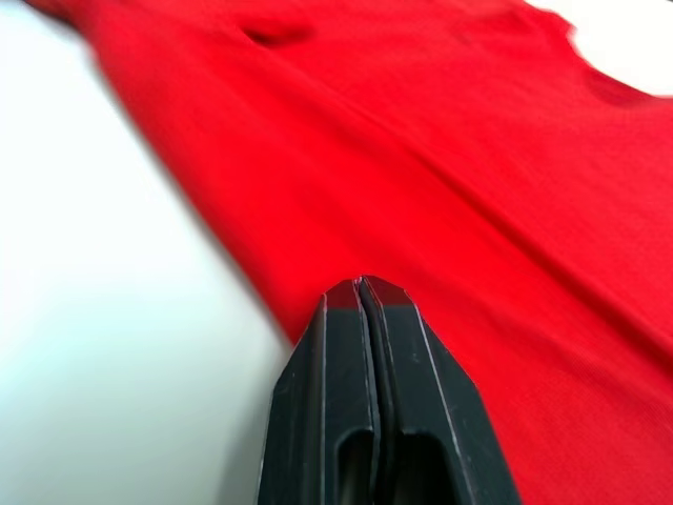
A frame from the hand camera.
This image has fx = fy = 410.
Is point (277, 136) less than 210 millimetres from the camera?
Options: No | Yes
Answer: Yes
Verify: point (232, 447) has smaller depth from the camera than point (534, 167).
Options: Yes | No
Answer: Yes
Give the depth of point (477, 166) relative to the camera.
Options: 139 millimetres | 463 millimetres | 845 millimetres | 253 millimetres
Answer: 139 millimetres
